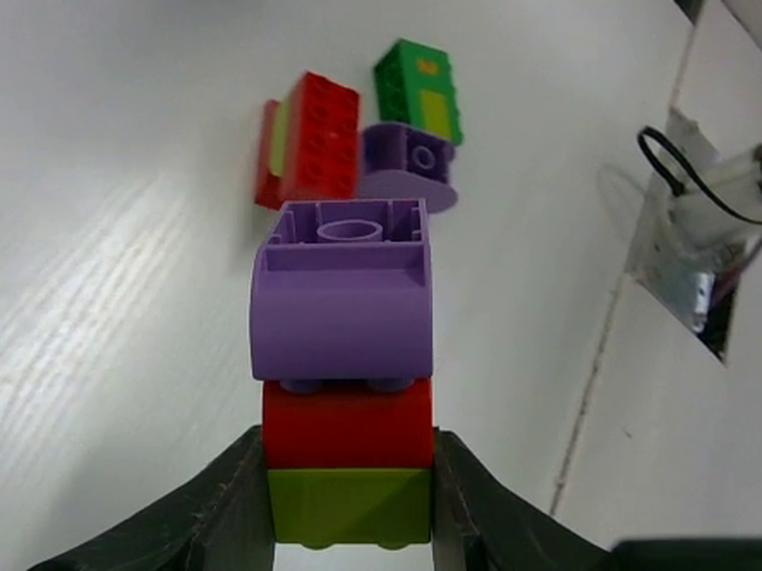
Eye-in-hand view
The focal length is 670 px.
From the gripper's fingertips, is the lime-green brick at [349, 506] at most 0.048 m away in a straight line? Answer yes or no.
yes

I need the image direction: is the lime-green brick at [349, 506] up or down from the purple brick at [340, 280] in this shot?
down

